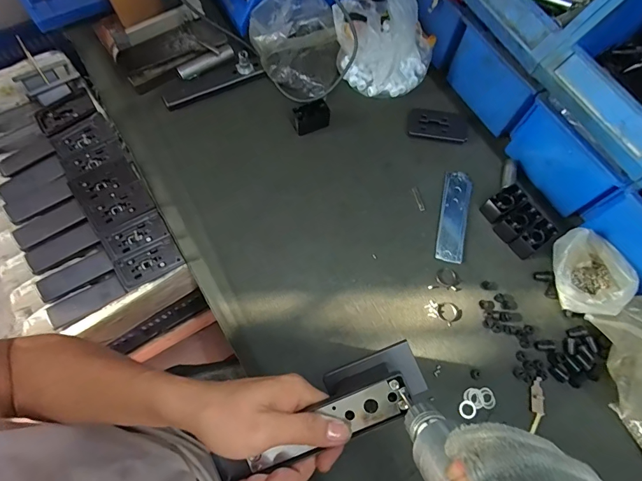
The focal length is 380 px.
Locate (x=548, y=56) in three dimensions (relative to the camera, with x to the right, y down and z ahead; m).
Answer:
(0.237, -0.192, 0.396)

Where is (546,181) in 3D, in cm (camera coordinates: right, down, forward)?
(32.1, -8.5, 53.9)

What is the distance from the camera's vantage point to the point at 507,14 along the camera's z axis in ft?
1.370

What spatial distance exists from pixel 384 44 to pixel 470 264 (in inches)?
13.52

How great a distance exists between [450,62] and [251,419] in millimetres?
595

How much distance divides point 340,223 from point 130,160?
328mm

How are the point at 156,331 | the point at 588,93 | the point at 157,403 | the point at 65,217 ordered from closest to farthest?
1. the point at 157,403
2. the point at 588,93
3. the point at 65,217
4. the point at 156,331

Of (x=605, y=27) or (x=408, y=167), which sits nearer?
(x=605, y=27)

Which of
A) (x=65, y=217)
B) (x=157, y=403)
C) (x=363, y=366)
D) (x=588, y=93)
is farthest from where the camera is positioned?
(x=65, y=217)

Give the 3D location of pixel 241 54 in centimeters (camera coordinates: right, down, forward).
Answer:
(-12.2, -28.6, 58.2)

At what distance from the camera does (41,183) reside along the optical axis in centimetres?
56.8

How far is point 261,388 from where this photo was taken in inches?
11.78

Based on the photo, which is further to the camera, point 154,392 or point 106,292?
point 106,292

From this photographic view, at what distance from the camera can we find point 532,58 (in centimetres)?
40.5

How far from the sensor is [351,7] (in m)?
0.562

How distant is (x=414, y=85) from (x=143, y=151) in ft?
1.433

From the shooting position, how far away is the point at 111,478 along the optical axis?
37.4 cm

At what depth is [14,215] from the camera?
0.553 m

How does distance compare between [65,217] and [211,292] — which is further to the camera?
[65,217]

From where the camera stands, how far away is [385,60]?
1.825 feet

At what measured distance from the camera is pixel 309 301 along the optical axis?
47.9cm

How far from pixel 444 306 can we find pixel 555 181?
0.241 m

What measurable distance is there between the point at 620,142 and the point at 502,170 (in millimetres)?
197
